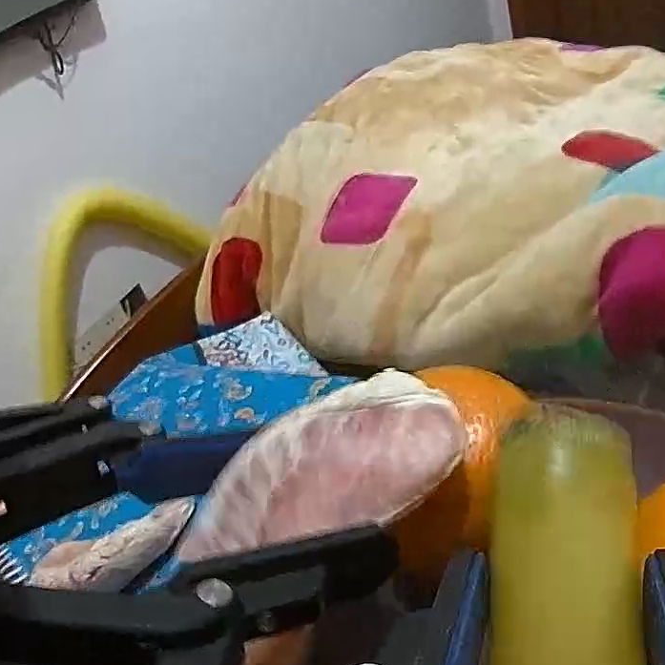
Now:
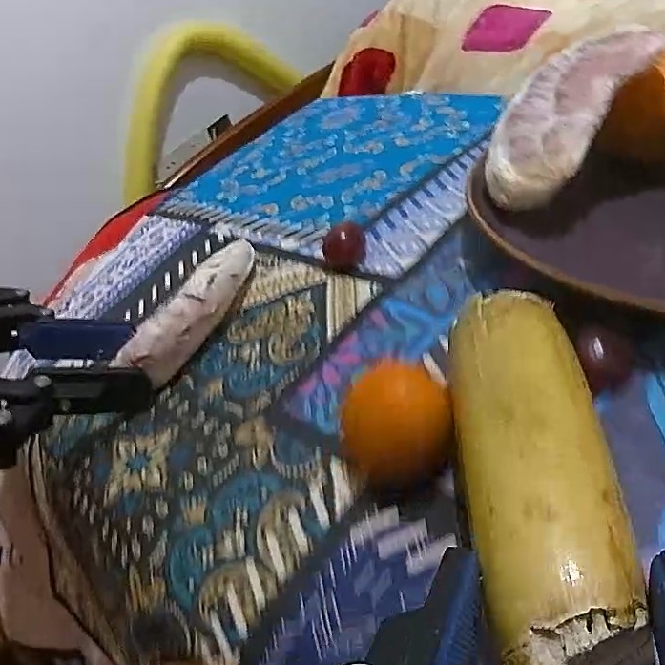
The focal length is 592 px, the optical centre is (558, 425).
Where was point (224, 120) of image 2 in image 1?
[137, 291]
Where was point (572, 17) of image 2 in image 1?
[441, 183]
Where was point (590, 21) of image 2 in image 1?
[460, 187]
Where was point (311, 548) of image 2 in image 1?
out of view
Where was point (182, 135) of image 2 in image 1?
[95, 311]
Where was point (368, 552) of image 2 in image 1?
out of view
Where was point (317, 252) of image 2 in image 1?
out of view
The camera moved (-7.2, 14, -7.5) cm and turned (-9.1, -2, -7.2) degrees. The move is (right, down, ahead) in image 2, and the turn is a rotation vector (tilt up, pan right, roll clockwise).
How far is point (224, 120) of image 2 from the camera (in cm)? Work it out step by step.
Match in image 1: (137, 291)
Lens distortion: too large to triangulate
Depth by eye ≈ 111.4 cm
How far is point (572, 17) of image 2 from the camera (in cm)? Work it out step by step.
Match in image 1: (441, 183)
Lens distortion: too large to triangulate
Depth by eye ≈ 52.7 cm
